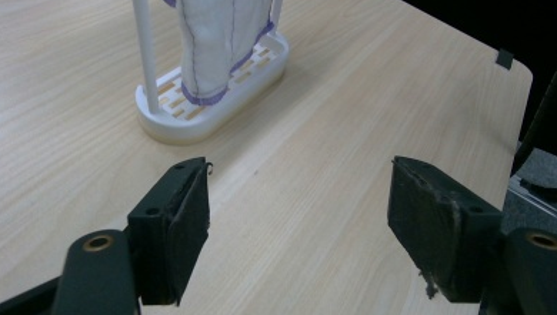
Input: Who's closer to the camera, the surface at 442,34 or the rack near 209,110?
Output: The rack near 209,110.
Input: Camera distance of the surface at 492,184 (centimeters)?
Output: 29.3 cm.
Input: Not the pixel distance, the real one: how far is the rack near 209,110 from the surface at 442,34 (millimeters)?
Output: 376 mm.
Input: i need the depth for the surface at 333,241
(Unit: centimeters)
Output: 22.4 cm.
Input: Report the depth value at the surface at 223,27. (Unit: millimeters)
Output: 188 mm.
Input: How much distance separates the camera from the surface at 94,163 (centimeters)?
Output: 21.9 cm.
